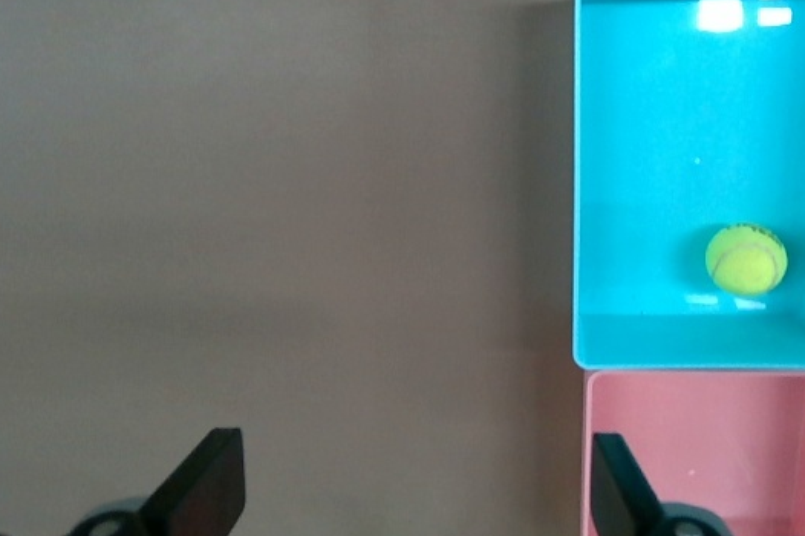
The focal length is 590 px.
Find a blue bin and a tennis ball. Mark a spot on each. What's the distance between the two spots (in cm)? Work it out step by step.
Blue bin: pixel (744, 78), depth ≈ 52.5 cm
Tennis ball: pixel (744, 254), depth ≈ 50.6 cm
Difference across the image ≈ 15.6 cm
Depth difference = 52.5 - 50.6 = 1.9 cm
Total distance = √(difference across the image² + depth difference²) = √(15.6² + 1.9²) = 15.7 cm
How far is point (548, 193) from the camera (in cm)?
55.8
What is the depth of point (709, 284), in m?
0.57
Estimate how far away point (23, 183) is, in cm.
59.8
